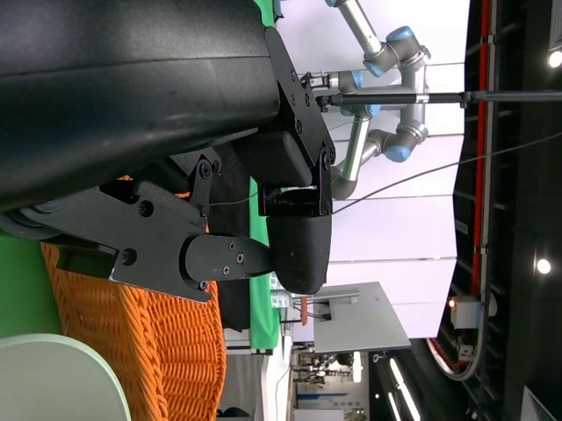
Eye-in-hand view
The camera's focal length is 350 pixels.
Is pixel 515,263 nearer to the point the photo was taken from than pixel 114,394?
No
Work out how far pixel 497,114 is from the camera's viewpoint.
3.30m
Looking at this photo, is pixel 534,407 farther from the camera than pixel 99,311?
Yes
